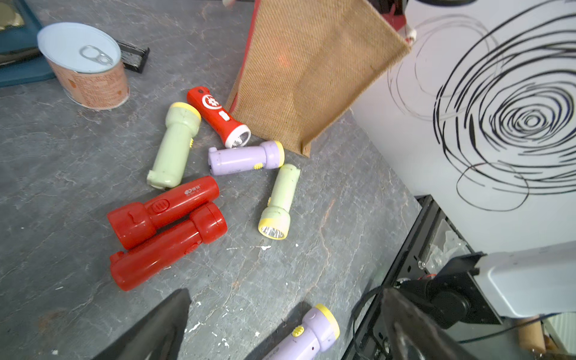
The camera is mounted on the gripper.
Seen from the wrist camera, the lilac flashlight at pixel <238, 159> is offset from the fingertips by 7.3 centimetres left.
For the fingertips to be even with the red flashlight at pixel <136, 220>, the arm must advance 11.5 centimetres.
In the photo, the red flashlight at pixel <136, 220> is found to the left of the gripper.
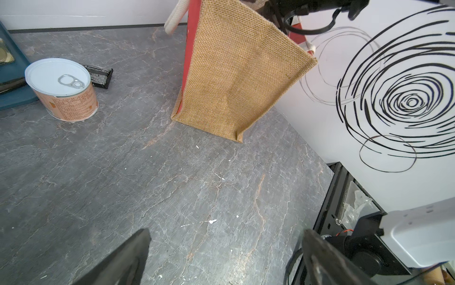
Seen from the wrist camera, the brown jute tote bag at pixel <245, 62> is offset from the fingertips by 3.5 centimetres right.
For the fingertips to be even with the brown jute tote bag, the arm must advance 24.5 centimetres.
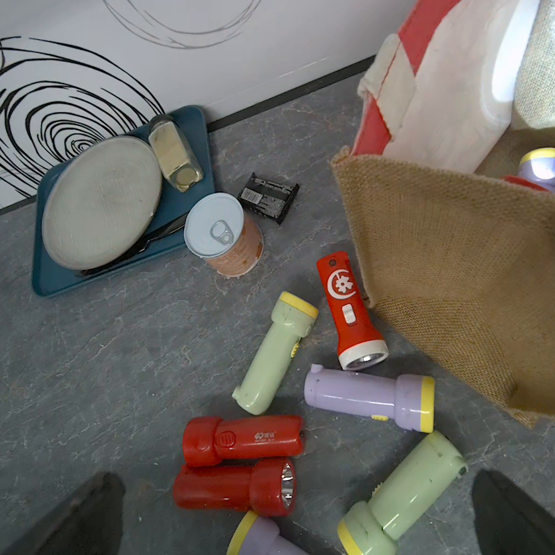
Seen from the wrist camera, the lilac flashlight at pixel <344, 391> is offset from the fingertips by 4.0 centimetres right.
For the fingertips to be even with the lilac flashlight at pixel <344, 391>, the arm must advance 20.0 centimetres.
